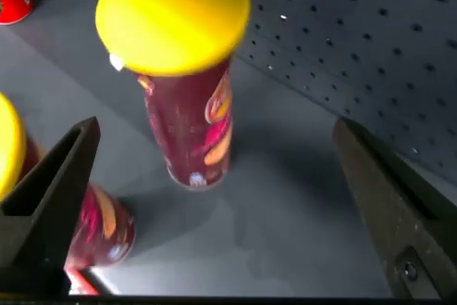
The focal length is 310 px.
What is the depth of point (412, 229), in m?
0.08
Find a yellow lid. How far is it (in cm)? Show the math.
Pixel: (172, 14)
Endpoints: (96, 23), (246, 23)
Size in pixels = 246 − 96 = 150 px
Actual size ≈ 6.9 cm
Depth = focal length × actual size ÷ size in pixels = 310 × 6.9 ÷ 150 = 14.3 cm
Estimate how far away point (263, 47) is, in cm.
35.1
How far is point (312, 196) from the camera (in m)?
0.31
